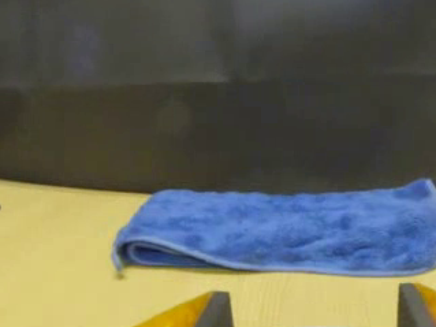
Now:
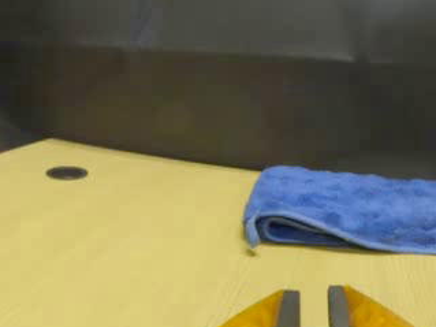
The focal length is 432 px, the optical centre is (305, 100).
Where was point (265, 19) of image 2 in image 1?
[142, 47]
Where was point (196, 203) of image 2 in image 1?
[88, 230]
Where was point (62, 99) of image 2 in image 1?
out of view
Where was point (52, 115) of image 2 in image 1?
out of view
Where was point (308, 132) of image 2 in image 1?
[196, 153]
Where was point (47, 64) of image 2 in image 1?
out of view
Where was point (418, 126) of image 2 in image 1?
[304, 138]
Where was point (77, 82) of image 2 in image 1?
out of view
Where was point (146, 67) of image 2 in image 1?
[44, 104]
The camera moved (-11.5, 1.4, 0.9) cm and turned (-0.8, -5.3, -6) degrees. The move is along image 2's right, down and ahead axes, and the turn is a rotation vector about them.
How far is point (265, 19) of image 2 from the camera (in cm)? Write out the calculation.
In image 1: (142, 47)
Lens distortion: too large to triangulate
Depth ~ 60.8 cm
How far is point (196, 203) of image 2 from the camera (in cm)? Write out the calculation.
In image 1: (88, 230)
Lens distortion: too large to triangulate
Depth ~ 48.6 cm
